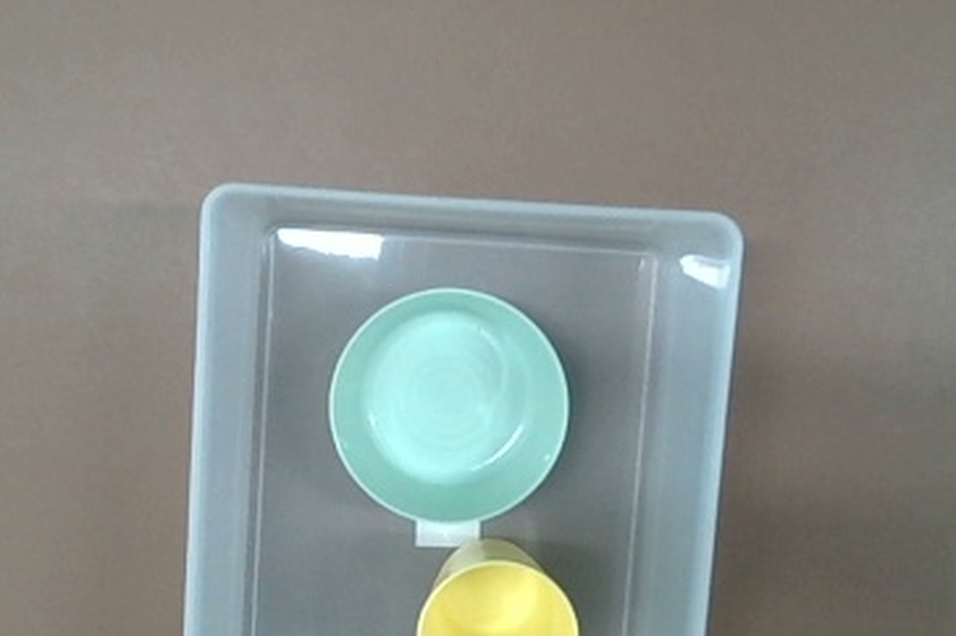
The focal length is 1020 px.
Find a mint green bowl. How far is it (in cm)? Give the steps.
Pixel: (447, 398)
Edges: (329, 406), (568, 406)
Apparent size = 568 − 329 = 239 px
True size ≈ 12.5 cm
Depth = focal length × true size / apparent size = 1020 × 12.5 / 239 = 53.3 cm
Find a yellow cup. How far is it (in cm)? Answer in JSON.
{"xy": [500, 629], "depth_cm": 53.4}
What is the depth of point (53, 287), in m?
0.567
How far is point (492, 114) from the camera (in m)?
0.555
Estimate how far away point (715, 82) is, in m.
0.551
